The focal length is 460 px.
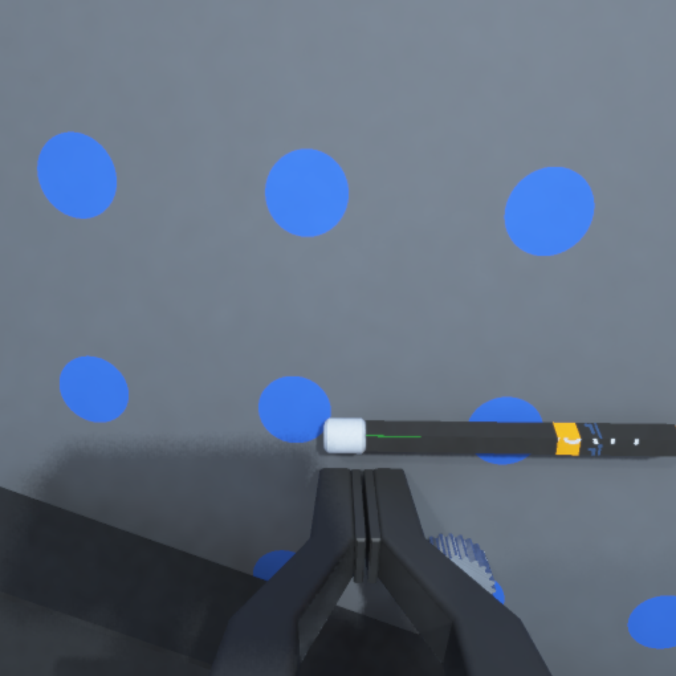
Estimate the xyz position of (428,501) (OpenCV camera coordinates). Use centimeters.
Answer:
(2.7, 4.8, 13.6)

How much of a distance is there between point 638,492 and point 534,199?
0.288 feet

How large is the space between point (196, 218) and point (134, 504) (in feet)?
0.299

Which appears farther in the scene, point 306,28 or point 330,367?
point 330,367

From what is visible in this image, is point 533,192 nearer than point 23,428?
Yes

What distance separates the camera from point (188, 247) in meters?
0.119

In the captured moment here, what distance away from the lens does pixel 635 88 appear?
10.3 centimetres

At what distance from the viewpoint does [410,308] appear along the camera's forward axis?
0.394ft

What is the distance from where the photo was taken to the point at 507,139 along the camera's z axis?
107 mm

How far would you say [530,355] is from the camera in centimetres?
12.2

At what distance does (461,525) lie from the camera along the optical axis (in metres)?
0.138

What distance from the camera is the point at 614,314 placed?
0.117 meters

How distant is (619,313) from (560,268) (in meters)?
0.020

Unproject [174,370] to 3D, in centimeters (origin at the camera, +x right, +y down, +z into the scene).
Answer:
(-4.6, 0.9, 12.9)

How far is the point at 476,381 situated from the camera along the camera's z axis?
0.409ft
